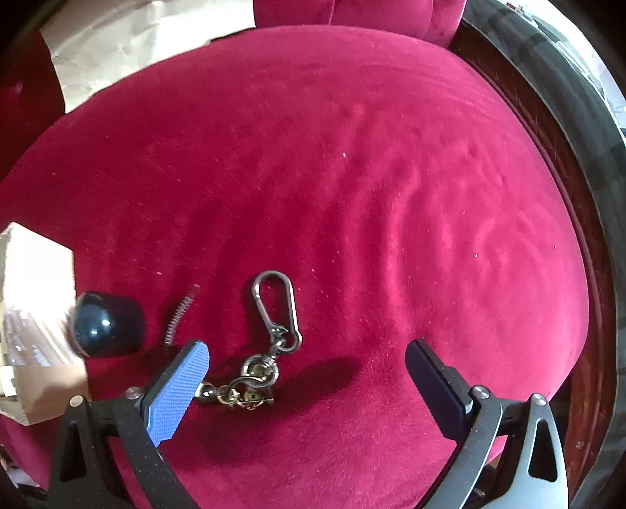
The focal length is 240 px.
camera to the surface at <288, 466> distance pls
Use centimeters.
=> 11.1 cm
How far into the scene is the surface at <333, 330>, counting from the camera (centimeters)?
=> 13.1 cm
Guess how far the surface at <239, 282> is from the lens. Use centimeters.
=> 13.1 cm
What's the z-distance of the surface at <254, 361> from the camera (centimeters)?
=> 11.5 cm
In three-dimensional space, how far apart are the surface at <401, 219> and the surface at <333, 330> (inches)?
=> 3.3 in
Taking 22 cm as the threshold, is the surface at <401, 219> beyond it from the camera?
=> no
